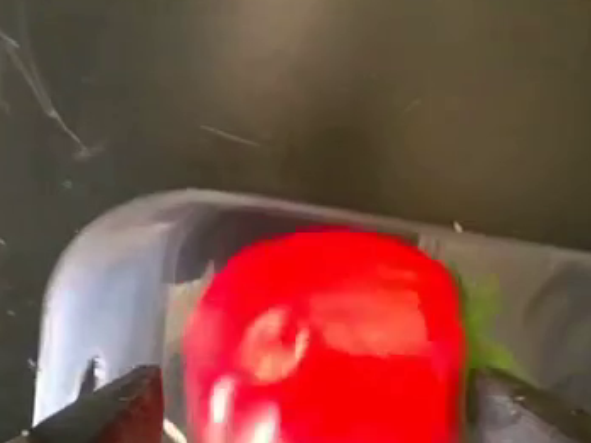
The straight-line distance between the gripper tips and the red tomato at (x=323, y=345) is 1.5 cm.
